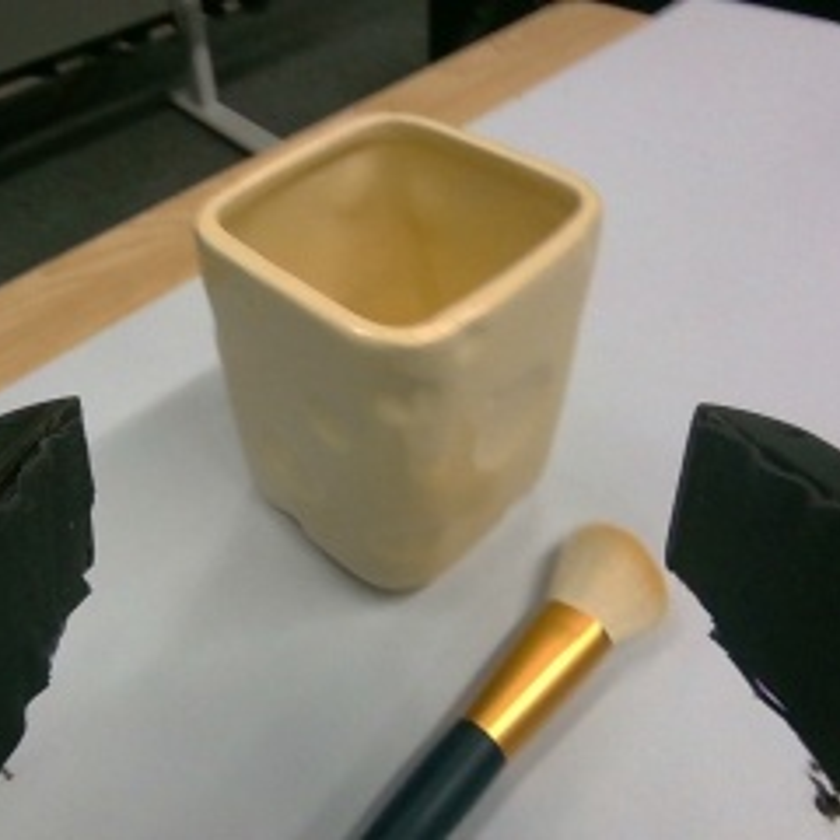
Q1. Numbering the items starting from the image's right edge, which gets number 1, the makeup brush at (607,586) or the cream ceramic cup at (397,250)? Format: JSON
A1. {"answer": "the makeup brush"}

Q2. If a wiper moved leftward across the whole photo, which would it pass later, the cream ceramic cup at (397,250) or the makeup brush at (607,586)? Format: JSON
A2. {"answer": "the cream ceramic cup"}

Q3. Trimming the image upward from its lower edge, which of the cream ceramic cup at (397,250) or the makeup brush at (607,586) is the first to be trimmed off? Format: JSON
A3. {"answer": "the makeup brush"}

Q4. Sorting the cream ceramic cup at (397,250) and the makeup brush at (607,586) by pixel row counted from the top, smallest first, which ends up first in the list: the makeup brush at (607,586) or the cream ceramic cup at (397,250)? Format: JSON
A4. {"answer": "the cream ceramic cup"}

